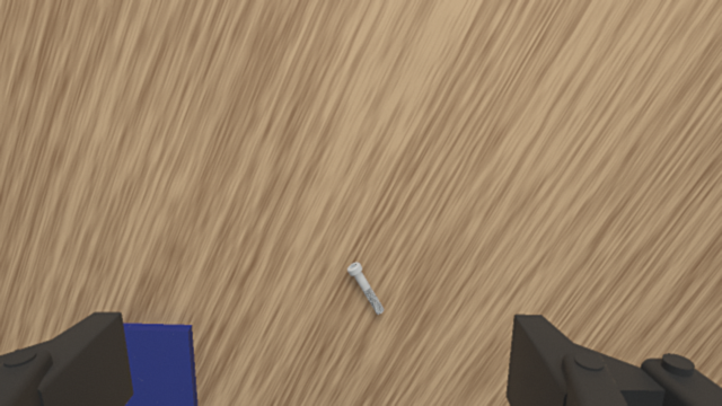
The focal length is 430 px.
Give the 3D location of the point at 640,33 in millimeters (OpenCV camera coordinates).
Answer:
(107, -65, 166)

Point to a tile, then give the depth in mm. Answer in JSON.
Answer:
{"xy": [161, 364], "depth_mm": 198}

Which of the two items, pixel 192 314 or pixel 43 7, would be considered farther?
pixel 192 314

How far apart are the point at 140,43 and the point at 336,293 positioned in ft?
0.42

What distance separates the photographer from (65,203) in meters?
0.18

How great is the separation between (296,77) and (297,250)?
0.07m

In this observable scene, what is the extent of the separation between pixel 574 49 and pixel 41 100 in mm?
207

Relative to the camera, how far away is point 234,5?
0.16 meters

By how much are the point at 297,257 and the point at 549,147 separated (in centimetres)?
11.7

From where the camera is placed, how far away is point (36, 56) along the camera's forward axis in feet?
0.53

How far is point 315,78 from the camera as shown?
168 mm

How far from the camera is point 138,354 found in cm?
19.6

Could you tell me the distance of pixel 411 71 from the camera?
0.551 ft

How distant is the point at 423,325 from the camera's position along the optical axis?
0.20 meters

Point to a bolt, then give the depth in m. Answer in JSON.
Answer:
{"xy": [364, 287], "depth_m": 0.190}

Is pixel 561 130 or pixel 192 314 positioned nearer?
pixel 561 130

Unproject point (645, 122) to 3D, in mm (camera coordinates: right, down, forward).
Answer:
(116, -33, 177)

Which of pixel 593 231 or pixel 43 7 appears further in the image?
pixel 593 231

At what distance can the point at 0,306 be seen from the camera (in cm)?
19.3
